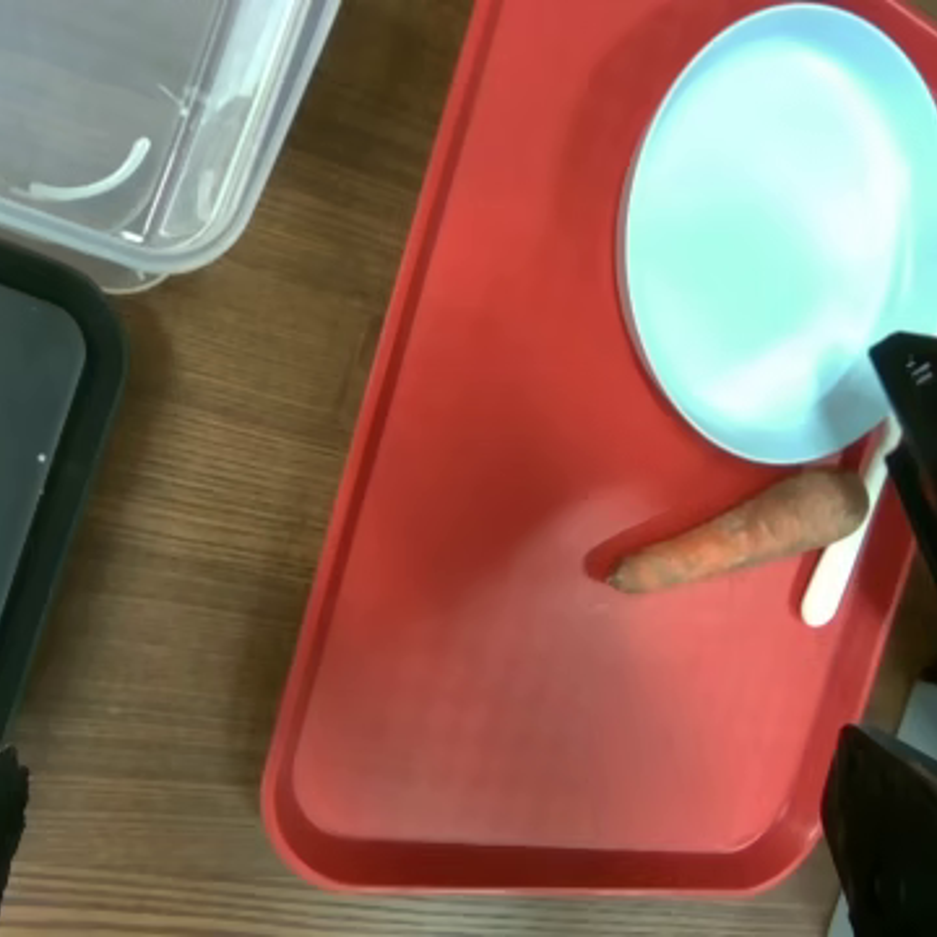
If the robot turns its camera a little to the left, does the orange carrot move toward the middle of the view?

no

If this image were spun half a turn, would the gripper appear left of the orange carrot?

no

